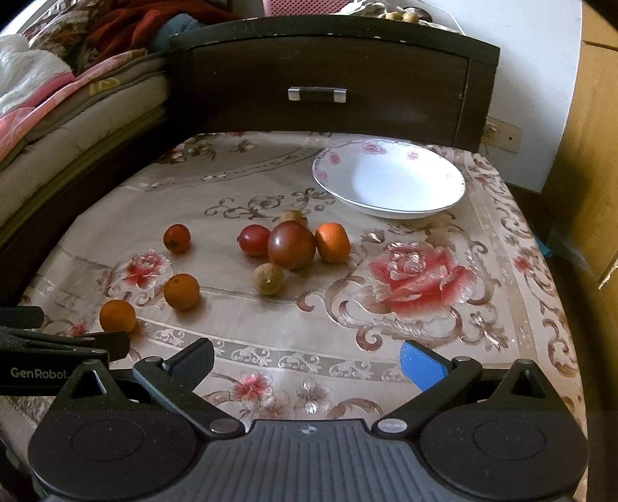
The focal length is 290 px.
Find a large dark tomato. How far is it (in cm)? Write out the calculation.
Position in the image: (292, 241)
Opposite edges: (269, 237), (315, 252)
Apparent span = √((315 - 269)² + (252 - 237)²) = 48 px
Real span ≈ 4.0 cm
Depth = focal length · real span / apparent span = 290 · 4.0 / 48 = 24.2 cm
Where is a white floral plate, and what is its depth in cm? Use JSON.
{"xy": [387, 178], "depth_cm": 35.0}
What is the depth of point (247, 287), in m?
0.24
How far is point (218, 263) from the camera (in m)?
0.27
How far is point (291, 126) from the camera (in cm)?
44.2
